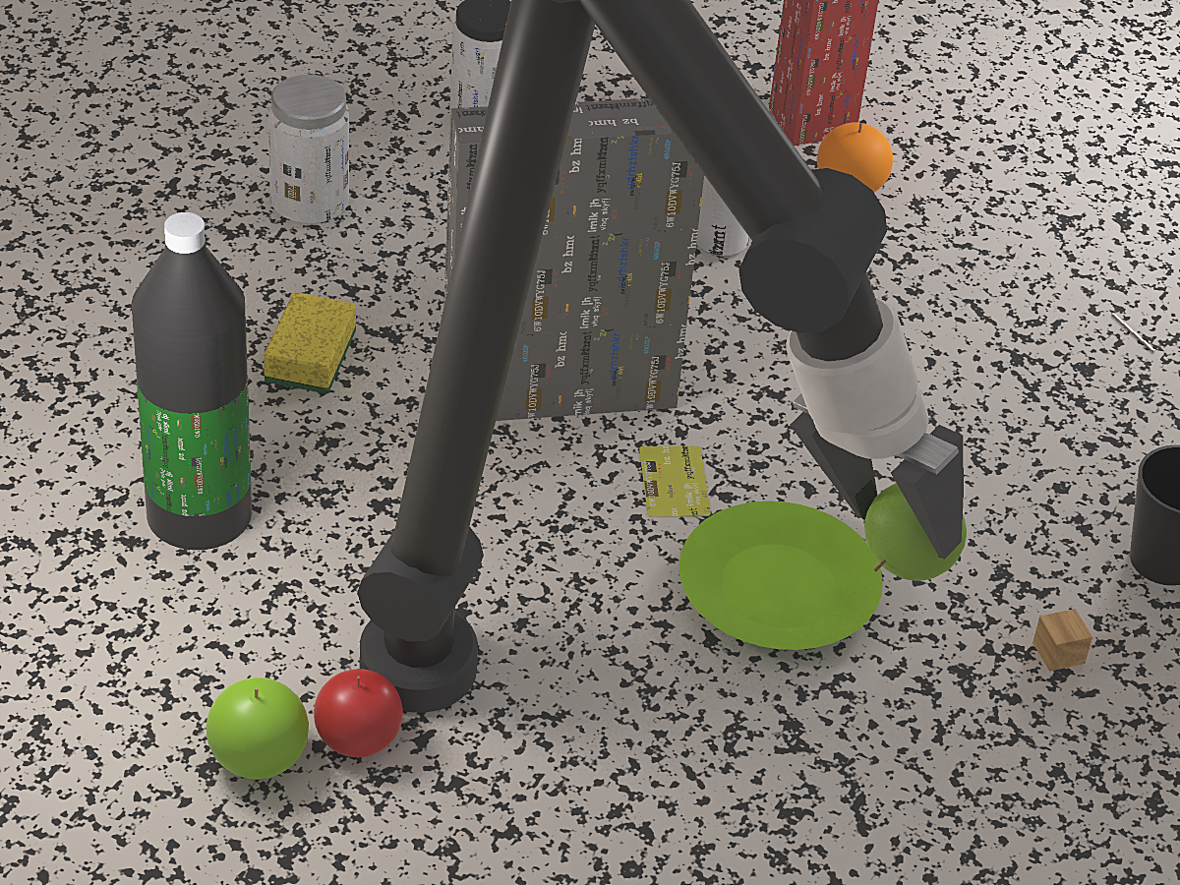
Is it the jar at (309, 148) or the bottle at (193, 392) that's farther from the camera? Answer: the jar
Which is nearest the camera out of the cube at (1062, 639) and the spot at pixel (821, 95)? Answer: the cube at (1062, 639)
Camera-to-plate at (780, 575) range? No need to be exact. Answer: about 7ft
Depth-wise, which is further back, the spot at pixel (831, 773) or the spot at pixel (808, 132)? Answer: the spot at pixel (808, 132)
Tell me how far into the scene the spot at pixel (553, 228) sits, measured from the camera. No need to be exact. Answer: about 7ft
For this image, determine the depth of the spot at pixel (457, 198). No need to be exact. Answer: about 7ft
Which is closer to where the photo was taken from, the spot at pixel (678, 354) or the spot at pixel (265, 884)? Answer: the spot at pixel (265, 884)
